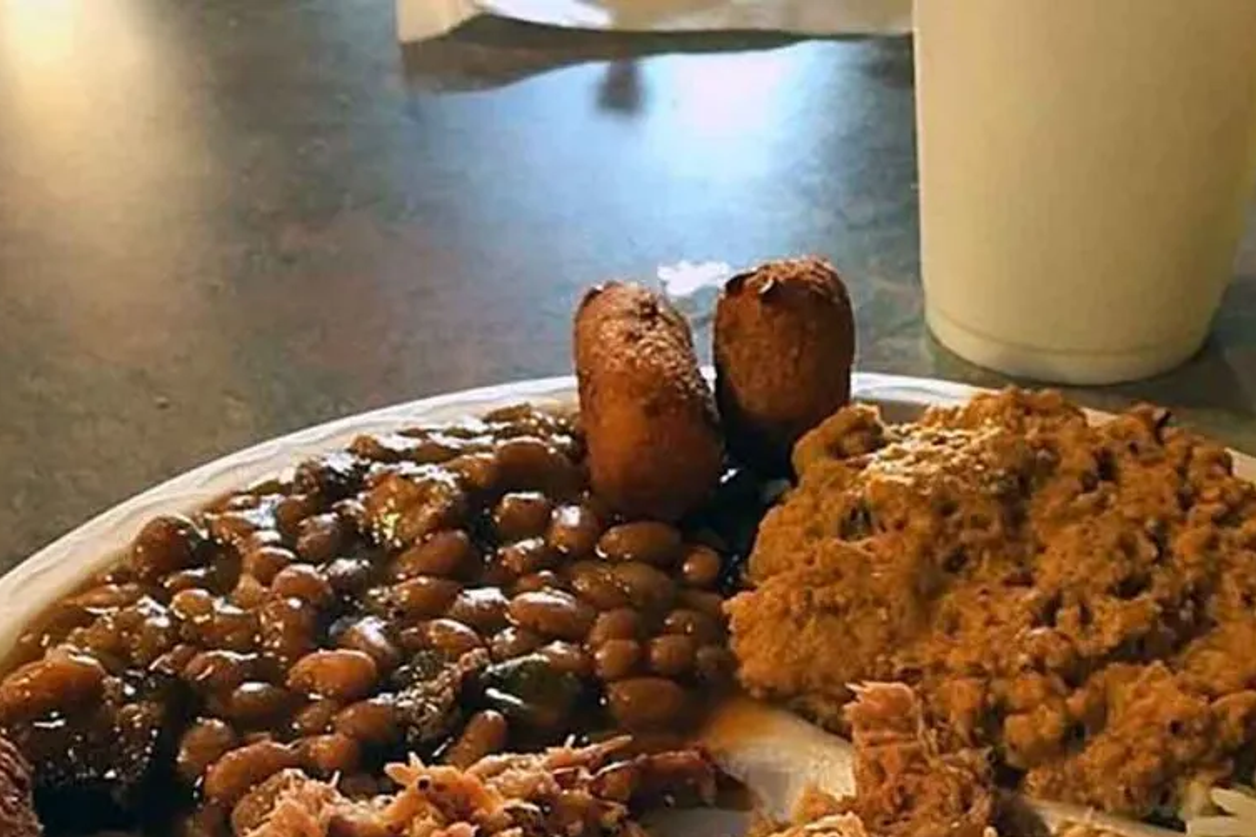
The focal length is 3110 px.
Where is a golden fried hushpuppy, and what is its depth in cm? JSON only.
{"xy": [644, 405], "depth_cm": 48.7}
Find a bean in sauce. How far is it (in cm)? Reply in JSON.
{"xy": [366, 627], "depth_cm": 47.1}
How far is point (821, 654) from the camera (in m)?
0.473
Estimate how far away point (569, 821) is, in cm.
42.5
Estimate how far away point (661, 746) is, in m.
0.469
